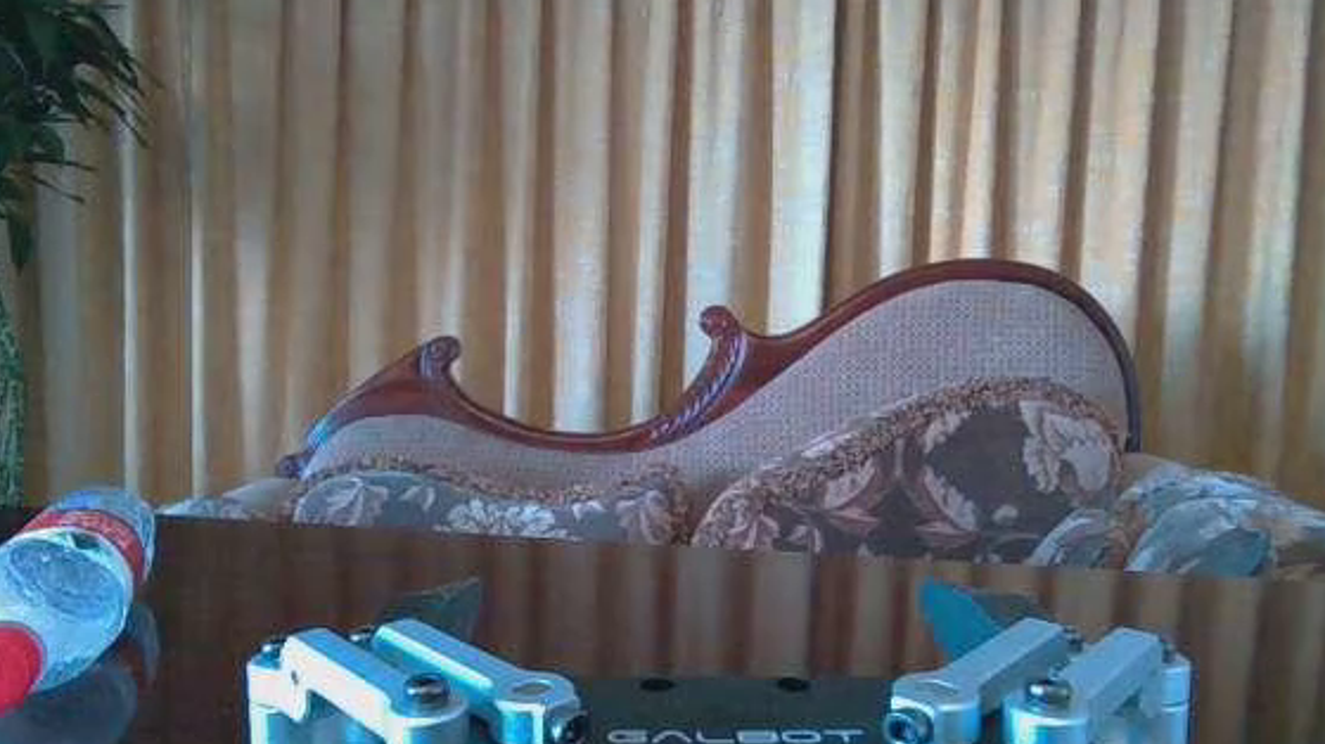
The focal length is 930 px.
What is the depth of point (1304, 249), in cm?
225.1
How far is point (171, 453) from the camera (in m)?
2.520
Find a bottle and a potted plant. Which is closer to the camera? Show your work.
Bottle: pixel (43, 603), depth ≈ 39.9 cm
Potted plant: pixel (17, 62), depth ≈ 178.2 cm
Comparison: 39.9 < 178.2
Closer to the camera: bottle
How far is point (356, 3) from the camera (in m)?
2.389
